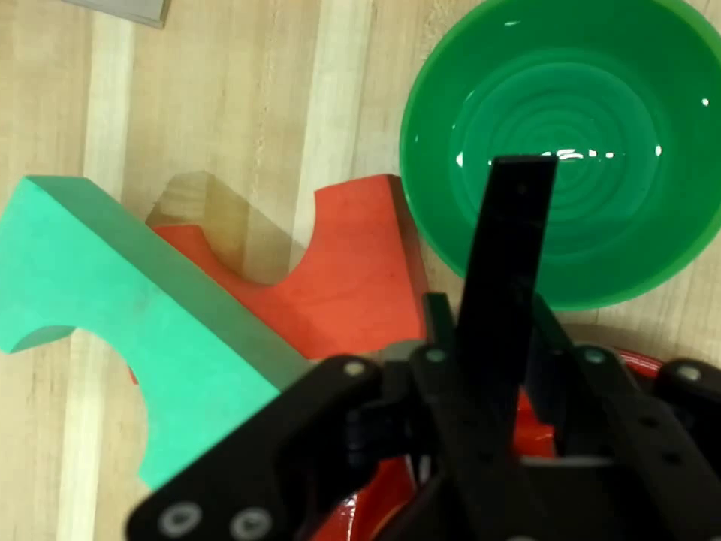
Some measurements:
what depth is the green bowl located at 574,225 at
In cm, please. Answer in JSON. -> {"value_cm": 23.8}
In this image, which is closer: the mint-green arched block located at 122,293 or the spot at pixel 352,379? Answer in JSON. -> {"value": "spot at pixel 352,379"}
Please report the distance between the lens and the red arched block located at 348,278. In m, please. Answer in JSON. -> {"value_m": 0.242}
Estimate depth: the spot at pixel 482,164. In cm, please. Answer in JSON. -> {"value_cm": 24.3}
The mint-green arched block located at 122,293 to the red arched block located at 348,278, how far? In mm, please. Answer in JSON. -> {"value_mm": 93}
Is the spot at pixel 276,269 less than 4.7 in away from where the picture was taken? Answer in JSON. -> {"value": false}
